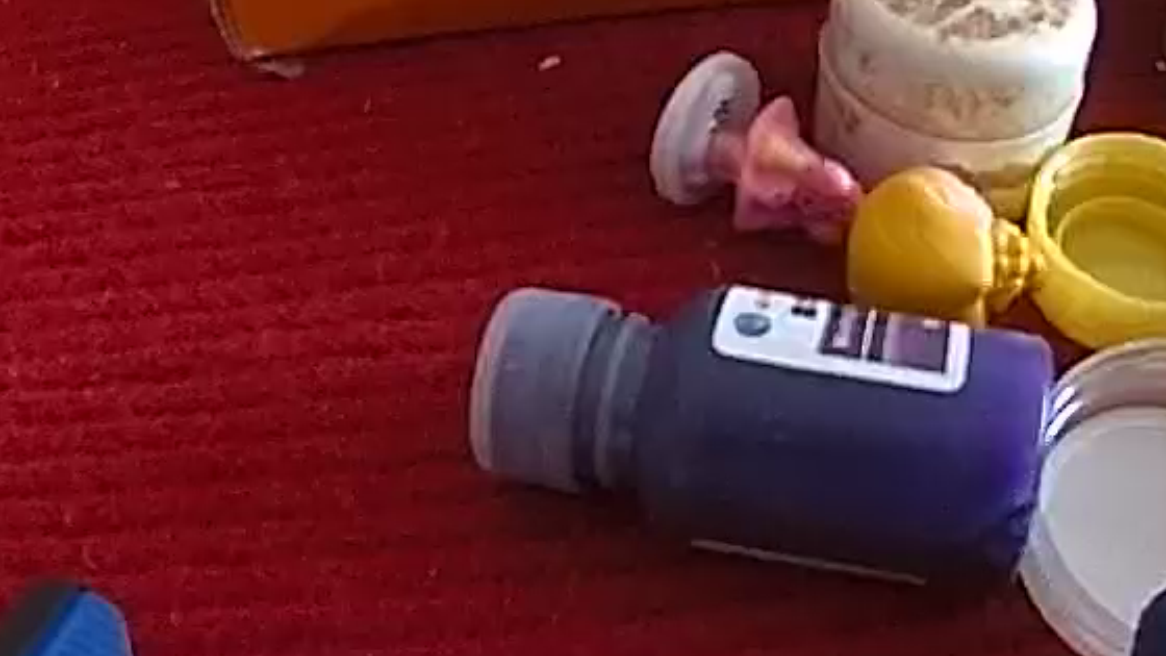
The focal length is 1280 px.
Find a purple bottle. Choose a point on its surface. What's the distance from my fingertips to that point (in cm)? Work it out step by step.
Where the fingertips would meet: pixel (626, 564), depth ≈ 13.1 cm
Purple bottle: pixel (790, 432), depth ≈ 11.7 cm
Forward = object depth − fingertip depth = 11.7 − 13.1 = -1.4 cm
Right of the fingertips ≈ 1.5 cm
Down from the fingertips ≈ -1.6 cm
Total distance = √(forward² + right² + down²) = √((-1.4)² + 1.5² + (-1.6)²) = 2.6 cm
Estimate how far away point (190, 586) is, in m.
0.133
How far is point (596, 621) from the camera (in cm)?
13.1
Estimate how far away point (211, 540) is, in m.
0.137
